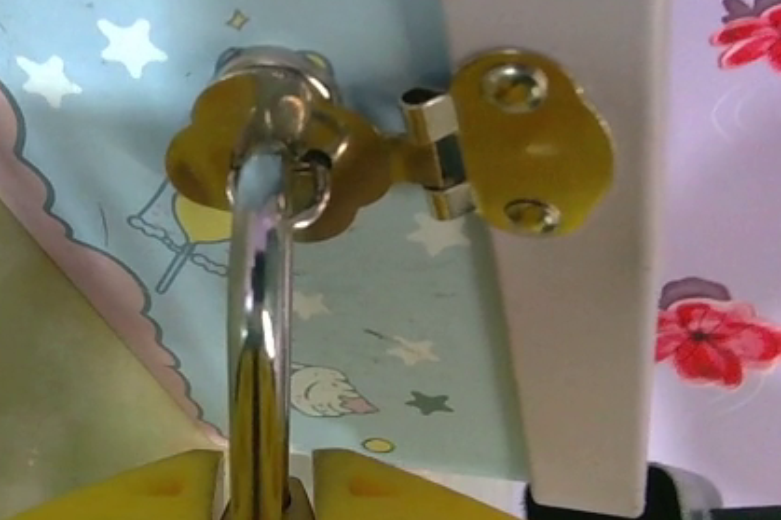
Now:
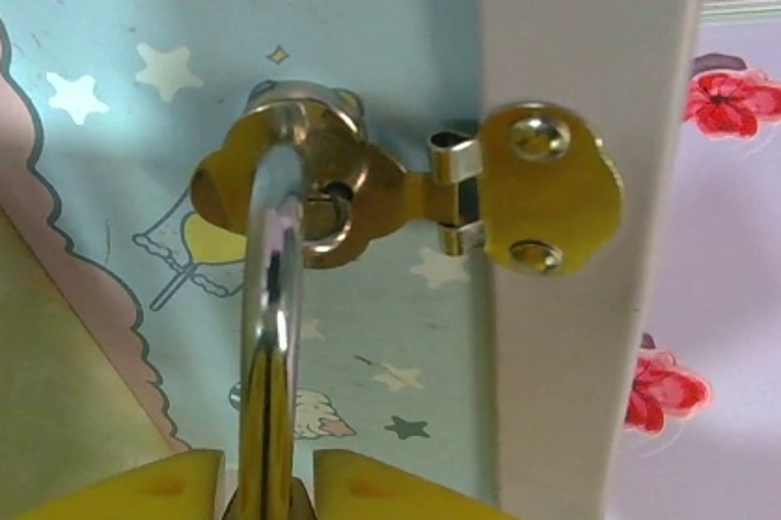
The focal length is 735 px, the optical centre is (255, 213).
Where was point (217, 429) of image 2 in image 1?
hidden
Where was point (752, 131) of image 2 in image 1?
out of view
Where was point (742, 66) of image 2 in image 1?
out of view
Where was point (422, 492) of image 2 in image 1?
on the gripper
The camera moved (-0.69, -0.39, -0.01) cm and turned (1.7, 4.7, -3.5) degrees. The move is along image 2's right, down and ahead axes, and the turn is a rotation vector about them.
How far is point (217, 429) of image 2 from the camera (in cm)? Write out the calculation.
Same point in image 1: hidden, so can't triangulate
Depth by eye ≈ 13.0 cm
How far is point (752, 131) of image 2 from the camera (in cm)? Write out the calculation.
Same point in image 1: out of view, so can't triangulate
Depth by eye ≈ 65.3 cm
